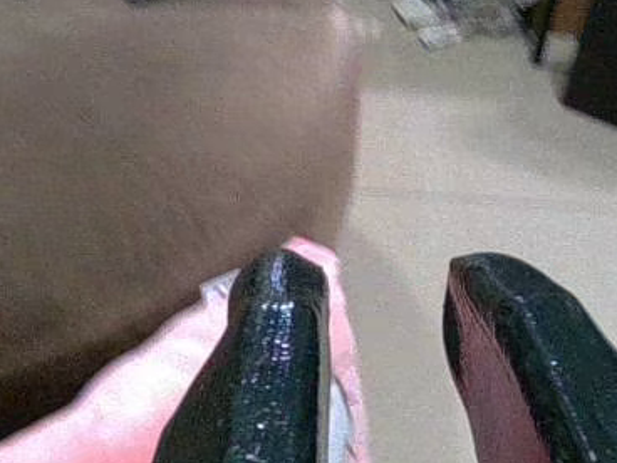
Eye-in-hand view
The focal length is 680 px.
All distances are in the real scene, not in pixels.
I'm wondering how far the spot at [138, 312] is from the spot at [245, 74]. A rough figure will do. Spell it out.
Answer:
nine inches
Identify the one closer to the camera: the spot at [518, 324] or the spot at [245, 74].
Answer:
the spot at [518, 324]
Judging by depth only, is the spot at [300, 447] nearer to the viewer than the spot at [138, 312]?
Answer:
yes
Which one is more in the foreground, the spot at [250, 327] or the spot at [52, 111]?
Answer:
the spot at [250, 327]
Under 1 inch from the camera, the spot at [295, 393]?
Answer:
no
